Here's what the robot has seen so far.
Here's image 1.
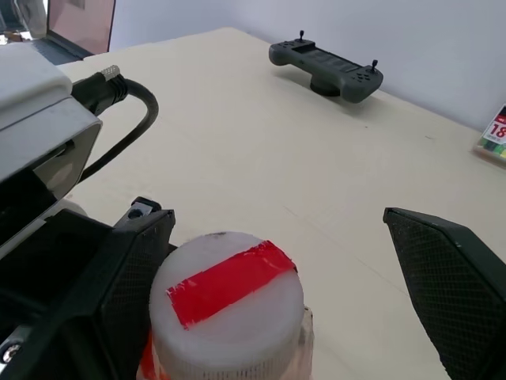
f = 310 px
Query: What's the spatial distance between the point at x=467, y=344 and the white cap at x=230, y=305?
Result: 2.0 inches
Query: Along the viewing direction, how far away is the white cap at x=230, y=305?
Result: 3.1 inches
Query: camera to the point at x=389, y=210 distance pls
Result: 3.9 inches
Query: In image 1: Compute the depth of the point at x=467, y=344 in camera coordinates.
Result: 2.5 inches
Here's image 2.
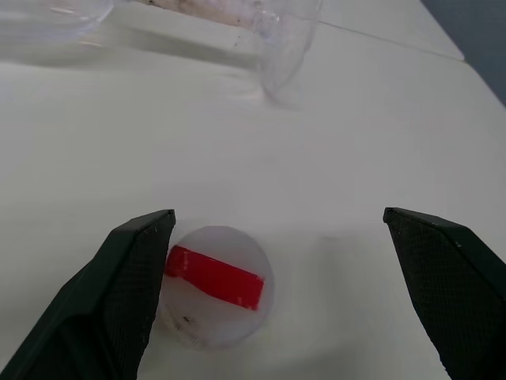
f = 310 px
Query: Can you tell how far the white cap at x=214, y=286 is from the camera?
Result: 4.0 inches
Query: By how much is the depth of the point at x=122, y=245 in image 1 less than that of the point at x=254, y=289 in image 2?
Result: 1.3 inches
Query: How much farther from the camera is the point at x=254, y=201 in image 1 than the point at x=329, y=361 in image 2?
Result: 9.7 inches
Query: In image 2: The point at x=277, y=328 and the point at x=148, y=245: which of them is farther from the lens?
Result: the point at x=277, y=328
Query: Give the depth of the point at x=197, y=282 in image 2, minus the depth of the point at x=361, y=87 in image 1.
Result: -15.6 inches
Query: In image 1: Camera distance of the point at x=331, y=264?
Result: 11.7 inches
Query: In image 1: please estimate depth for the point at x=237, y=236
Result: 3.7 inches
